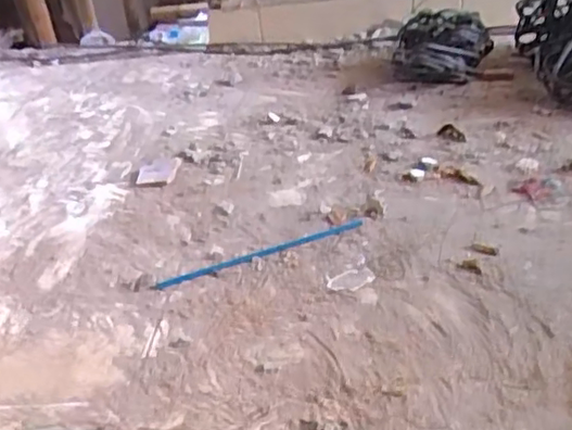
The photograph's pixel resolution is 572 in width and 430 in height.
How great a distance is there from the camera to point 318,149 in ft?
3.659

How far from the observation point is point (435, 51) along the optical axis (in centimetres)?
123.8

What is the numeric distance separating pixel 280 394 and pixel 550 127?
664 millimetres

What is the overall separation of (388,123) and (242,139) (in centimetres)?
25.0

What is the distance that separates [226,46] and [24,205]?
2.714 feet

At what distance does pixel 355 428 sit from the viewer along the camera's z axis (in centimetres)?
56.6

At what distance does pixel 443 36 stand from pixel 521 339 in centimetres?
80.6

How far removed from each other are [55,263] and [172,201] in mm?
196

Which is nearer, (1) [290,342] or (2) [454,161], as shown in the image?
(1) [290,342]

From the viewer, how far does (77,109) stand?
1.468 m

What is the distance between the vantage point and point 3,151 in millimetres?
1298

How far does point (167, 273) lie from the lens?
2.736 ft

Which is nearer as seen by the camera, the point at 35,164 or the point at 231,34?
the point at 35,164

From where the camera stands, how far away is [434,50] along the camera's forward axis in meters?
1.236

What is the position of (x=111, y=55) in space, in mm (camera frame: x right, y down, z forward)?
(-464, -423, 1863)

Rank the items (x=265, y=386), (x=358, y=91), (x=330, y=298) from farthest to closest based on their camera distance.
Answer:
(x=358, y=91)
(x=330, y=298)
(x=265, y=386)

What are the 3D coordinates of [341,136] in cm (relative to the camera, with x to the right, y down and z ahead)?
(9.1, -12.9, 113.2)

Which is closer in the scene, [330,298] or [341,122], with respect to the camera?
[330,298]

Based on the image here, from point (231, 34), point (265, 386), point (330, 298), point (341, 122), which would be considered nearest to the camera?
point (265, 386)

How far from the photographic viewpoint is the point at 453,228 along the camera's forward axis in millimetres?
820

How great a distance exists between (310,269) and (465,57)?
642 mm

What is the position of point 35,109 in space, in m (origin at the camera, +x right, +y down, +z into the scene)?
(-0.534, -0.225, 1.495)

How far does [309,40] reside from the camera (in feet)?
5.431
